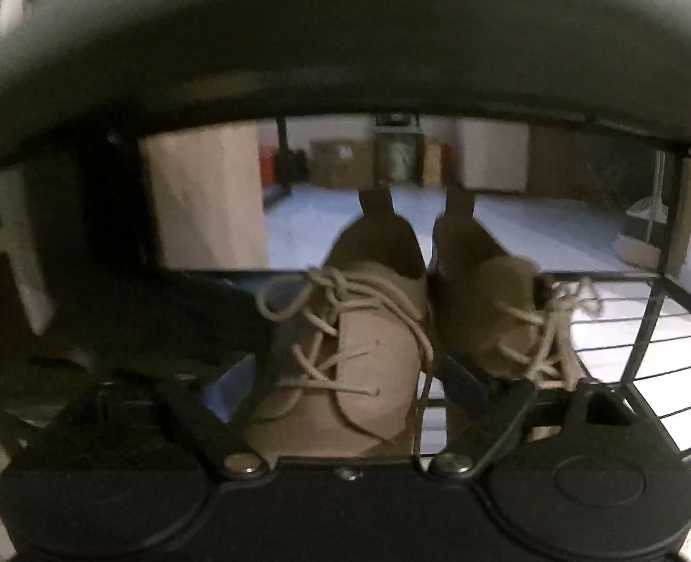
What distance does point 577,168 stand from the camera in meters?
2.065

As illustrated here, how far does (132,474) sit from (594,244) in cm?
169.1

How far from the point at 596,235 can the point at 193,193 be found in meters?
1.690

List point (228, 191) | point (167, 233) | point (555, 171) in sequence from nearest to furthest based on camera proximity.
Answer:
point (167, 233) → point (228, 191) → point (555, 171)

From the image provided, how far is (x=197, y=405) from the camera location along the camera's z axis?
7.7cm

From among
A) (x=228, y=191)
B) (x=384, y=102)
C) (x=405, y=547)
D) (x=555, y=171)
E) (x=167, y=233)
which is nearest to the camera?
(x=405, y=547)

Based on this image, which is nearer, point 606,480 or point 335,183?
point 606,480

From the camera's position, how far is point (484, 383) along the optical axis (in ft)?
0.314

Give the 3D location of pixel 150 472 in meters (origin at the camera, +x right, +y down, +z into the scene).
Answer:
(-0.033, 0.033, 0.049)

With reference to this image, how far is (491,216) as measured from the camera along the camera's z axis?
1.750 m

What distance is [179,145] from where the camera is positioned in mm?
474

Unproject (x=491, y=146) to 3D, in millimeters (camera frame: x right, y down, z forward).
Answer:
(995, -916, 2192)

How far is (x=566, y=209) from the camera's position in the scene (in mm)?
1872

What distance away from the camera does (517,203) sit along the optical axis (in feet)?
6.628

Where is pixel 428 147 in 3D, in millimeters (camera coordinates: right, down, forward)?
(632, -1020, 2582)

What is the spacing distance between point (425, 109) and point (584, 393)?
0.280 m

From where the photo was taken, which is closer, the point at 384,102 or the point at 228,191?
the point at 384,102

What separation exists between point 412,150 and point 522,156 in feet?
2.805

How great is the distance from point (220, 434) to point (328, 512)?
0.030m

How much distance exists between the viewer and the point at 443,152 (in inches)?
100.76

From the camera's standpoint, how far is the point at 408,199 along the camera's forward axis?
7.056 feet

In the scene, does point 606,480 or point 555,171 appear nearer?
point 606,480
